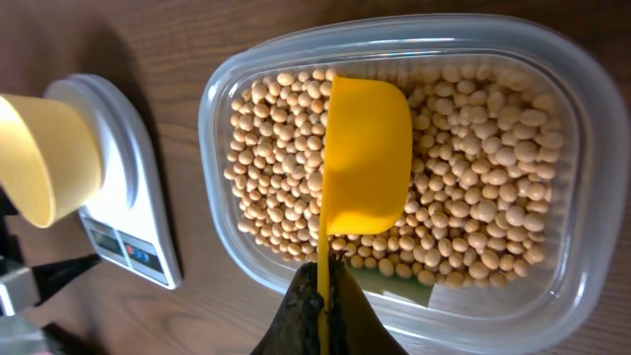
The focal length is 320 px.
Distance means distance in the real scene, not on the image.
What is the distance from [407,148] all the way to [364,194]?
24mm

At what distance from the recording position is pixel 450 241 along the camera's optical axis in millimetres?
132

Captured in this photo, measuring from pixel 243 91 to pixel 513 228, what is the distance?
0.128 metres

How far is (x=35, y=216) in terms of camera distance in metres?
0.296

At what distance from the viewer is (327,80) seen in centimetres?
13.6

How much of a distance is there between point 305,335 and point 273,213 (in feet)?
0.337

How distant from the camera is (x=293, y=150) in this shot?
15.1 centimetres

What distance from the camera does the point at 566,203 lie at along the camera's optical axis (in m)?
0.102

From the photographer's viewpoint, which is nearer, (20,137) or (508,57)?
(508,57)

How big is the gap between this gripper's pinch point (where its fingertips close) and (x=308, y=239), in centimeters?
6.5

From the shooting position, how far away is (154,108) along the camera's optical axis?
0.290m

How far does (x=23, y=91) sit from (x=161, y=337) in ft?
1.232

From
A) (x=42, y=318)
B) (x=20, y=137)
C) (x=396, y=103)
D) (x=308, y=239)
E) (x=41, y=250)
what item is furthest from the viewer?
(x=42, y=318)

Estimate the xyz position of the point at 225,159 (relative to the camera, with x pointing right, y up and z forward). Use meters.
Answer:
(-0.044, 0.008, 0.163)

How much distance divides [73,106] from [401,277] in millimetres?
309

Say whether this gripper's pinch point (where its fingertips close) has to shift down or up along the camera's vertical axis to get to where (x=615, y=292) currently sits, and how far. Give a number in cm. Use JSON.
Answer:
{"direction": "down", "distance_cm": 2.1}

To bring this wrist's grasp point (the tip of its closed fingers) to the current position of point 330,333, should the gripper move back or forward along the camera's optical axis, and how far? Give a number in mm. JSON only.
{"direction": "back", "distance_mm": 24}

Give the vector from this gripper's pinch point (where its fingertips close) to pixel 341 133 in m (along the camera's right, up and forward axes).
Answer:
(0.010, 0.049, 0.016)

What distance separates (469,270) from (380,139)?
0.220 ft

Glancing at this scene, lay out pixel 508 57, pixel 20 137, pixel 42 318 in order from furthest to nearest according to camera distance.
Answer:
1. pixel 42 318
2. pixel 20 137
3. pixel 508 57

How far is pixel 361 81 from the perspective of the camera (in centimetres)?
11.7

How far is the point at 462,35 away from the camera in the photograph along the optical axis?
9.5 centimetres

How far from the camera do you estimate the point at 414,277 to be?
0.463 ft

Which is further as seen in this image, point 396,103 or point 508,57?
point 396,103

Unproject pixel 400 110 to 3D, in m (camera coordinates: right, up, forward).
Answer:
(0.032, 0.024, 0.117)

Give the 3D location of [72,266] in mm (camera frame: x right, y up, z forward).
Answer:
(-304, -115, 402)
